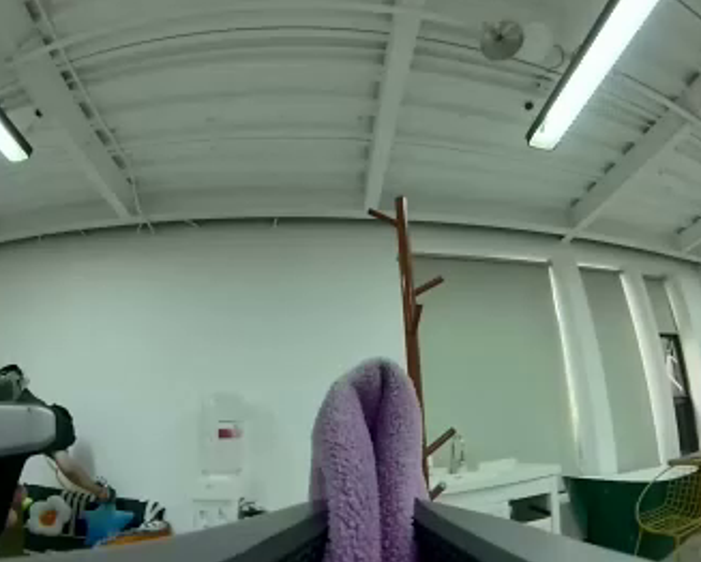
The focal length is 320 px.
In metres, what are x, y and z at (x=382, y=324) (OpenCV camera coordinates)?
(0.224, 0.304, 2.250)

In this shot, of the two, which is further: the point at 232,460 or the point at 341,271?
the point at 341,271

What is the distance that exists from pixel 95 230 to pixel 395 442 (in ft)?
10.795

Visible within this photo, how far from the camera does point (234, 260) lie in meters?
2.395

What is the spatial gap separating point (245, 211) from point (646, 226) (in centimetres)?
374.0

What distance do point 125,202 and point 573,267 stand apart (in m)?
3.736

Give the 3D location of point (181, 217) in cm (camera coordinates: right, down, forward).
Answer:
(-128.2, -50.8, 238.7)

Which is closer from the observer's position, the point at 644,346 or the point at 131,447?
the point at 131,447

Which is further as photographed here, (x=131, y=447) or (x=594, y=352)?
(x=594, y=352)

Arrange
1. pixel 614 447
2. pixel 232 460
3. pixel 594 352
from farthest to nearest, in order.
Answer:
pixel 594 352 > pixel 614 447 > pixel 232 460

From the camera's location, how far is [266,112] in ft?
6.201

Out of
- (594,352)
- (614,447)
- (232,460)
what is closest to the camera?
(232,460)

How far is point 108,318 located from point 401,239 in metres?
2.332

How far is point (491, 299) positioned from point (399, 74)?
175.8 cm

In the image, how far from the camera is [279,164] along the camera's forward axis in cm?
225.7

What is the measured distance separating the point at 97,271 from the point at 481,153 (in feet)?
9.827

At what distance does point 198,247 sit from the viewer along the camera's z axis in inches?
95.66

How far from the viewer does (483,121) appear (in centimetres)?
189.2

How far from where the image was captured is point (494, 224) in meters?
2.490

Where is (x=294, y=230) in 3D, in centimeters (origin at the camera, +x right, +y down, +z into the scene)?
(-43.2, -39.5, 255.0)

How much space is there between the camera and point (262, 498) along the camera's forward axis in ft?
5.433

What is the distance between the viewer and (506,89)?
65.56 inches

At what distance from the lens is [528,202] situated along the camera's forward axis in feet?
8.326
